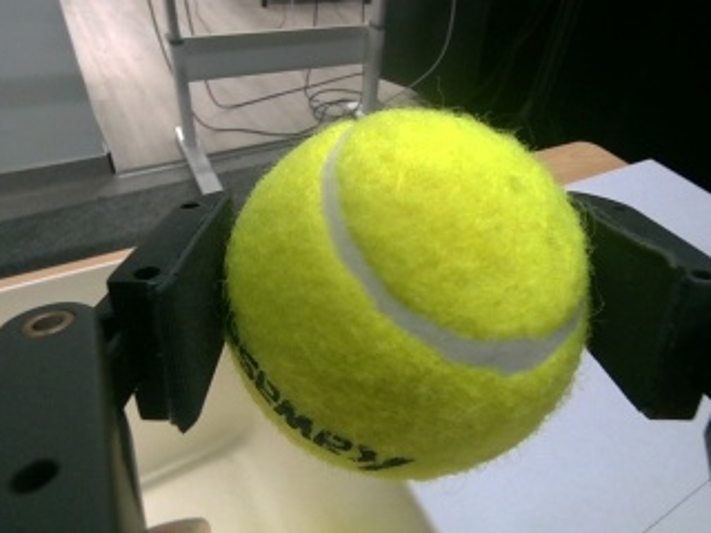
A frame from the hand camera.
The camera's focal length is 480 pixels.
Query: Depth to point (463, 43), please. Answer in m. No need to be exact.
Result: The camera is 1.80 metres from point (463, 43).
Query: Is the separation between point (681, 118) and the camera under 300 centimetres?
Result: yes
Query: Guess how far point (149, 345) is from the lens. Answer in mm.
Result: 80 millimetres from the camera.
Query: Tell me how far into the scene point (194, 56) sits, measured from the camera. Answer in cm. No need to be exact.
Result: 160 centimetres from the camera.
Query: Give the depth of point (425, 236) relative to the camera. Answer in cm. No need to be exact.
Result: Approximately 7 centimetres.
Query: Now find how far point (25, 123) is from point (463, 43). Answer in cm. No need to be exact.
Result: About 151 centimetres.
